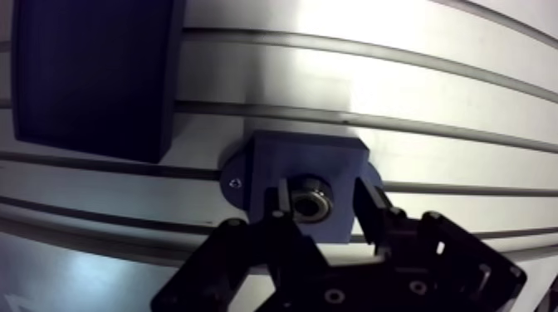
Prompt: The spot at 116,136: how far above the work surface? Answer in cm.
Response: Measured up from the work surface, the spot at 116,136 is at 2.3 centimetres.

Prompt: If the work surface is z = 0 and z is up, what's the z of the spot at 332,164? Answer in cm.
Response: Relative to the work surface, the height of the spot at 332,164 is 2.5 centimetres.

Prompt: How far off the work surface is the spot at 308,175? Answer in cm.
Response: The spot at 308,175 is 2.6 centimetres above the work surface.

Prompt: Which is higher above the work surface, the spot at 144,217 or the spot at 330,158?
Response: The one that's higher is the spot at 330,158.

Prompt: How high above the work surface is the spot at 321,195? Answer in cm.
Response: The spot at 321,195 is 3.4 centimetres above the work surface.

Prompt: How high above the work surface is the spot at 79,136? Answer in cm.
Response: The spot at 79,136 is 1.9 centimetres above the work surface.

